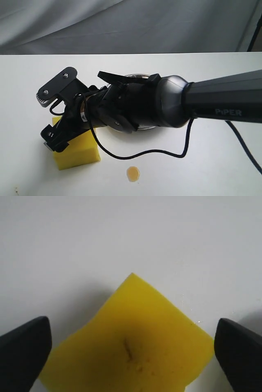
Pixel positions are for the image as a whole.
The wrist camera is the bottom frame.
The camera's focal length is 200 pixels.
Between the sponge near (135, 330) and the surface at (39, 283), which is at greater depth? surface at (39, 283)
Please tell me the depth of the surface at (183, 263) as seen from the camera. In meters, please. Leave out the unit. 0.286
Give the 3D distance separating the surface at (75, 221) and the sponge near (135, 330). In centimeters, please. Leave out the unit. 21.4
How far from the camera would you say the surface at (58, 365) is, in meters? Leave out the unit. 0.149
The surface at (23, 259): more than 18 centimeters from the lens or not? yes
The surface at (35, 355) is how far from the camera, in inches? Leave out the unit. 4.1
